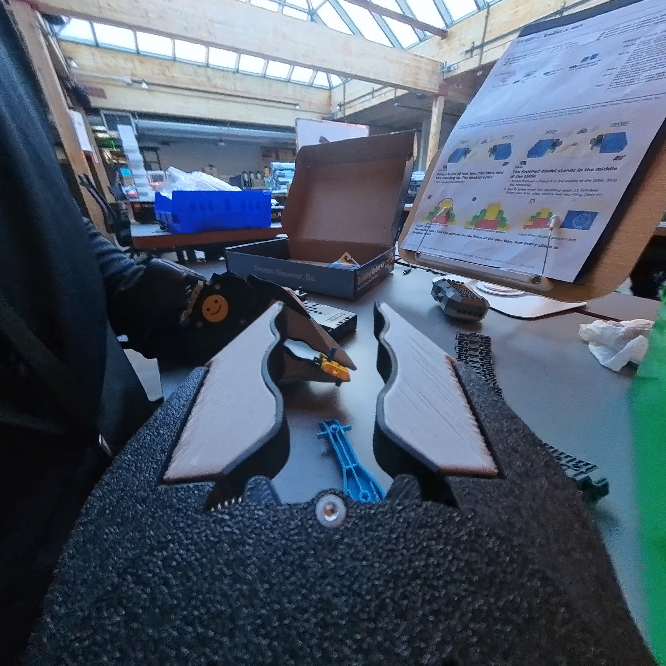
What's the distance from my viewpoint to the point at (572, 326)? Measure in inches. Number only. 16.0
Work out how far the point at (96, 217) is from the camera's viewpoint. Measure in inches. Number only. 151.9
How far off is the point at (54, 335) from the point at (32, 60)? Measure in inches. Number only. 216.1
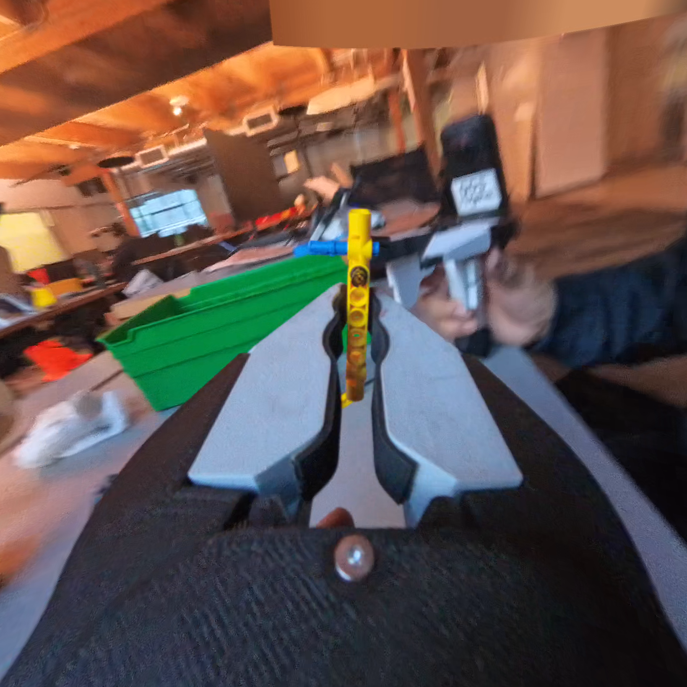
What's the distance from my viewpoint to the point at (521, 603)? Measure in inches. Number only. 1.8
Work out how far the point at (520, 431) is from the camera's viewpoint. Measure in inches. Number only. 2.9
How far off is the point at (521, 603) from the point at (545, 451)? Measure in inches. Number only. 1.2
